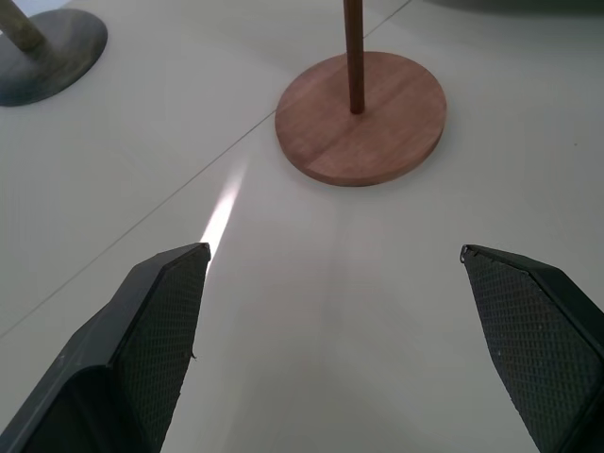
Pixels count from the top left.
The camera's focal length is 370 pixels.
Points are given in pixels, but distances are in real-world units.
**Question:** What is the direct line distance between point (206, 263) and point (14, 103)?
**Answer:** Roughly 13.8 inches.

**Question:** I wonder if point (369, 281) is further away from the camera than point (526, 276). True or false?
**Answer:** True.

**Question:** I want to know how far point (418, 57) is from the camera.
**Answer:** Roughly 10.6 inches.

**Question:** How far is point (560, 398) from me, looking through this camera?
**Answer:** Roughly 2.6 inches.

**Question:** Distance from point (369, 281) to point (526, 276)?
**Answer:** Roughly 4.7 inches.

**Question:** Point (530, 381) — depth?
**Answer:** Roughly 2.9 inches.

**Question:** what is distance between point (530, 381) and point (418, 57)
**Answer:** Roughly 10.0 inches.

